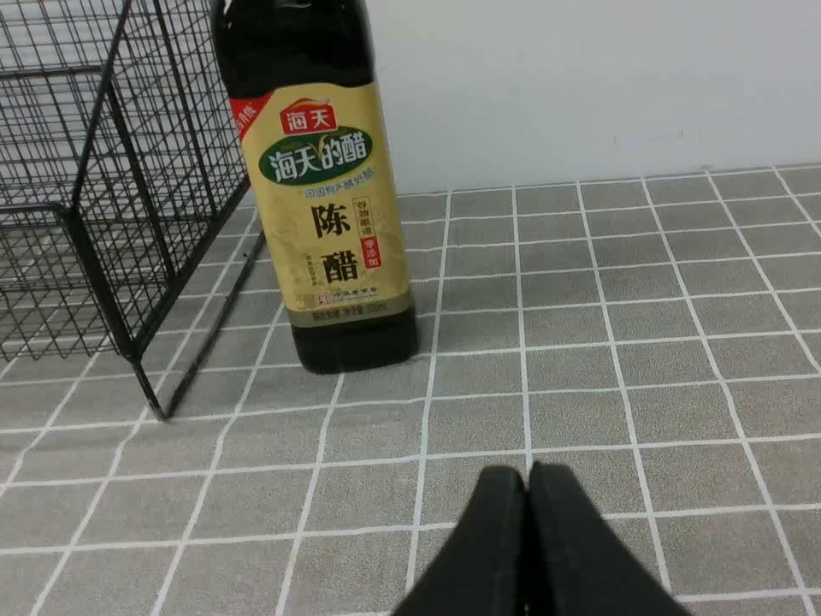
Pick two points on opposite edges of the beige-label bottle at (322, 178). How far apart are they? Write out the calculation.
True size ≈ 6.2 cm
Opposite edges: (254, 190), (391, 167)
Size in pixels = sqrt((391 - 254)^2 + (190 - 167)^2) = 139 px
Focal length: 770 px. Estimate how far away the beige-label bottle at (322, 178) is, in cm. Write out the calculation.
Depth = focal length * true size / size in pixels = 770 * 6.2 / 139 = 34.3 cm
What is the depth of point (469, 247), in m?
0.52
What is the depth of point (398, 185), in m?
0.60
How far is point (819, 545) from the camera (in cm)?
30.3
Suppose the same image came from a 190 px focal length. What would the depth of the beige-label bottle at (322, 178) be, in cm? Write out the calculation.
Depth = focal length * true size / size in pixels = 190 * 6.2 / 139 = 8.5 cm
